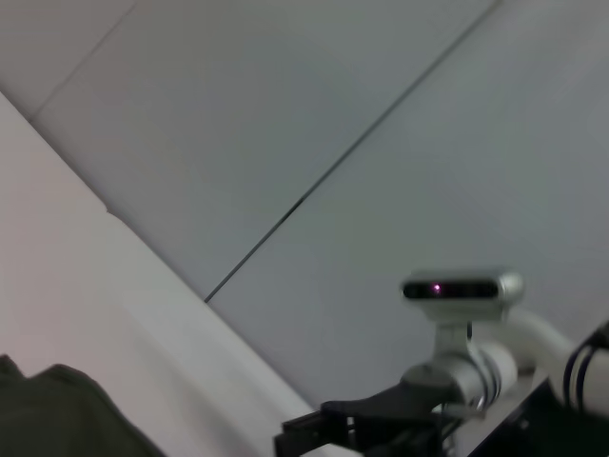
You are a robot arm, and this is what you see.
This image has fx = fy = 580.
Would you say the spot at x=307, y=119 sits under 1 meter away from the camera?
yes
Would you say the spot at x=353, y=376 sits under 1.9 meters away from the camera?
yes
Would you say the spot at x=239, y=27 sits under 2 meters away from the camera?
yes
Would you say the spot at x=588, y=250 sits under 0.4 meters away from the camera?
no
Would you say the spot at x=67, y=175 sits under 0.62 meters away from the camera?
no
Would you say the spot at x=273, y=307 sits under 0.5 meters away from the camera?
no
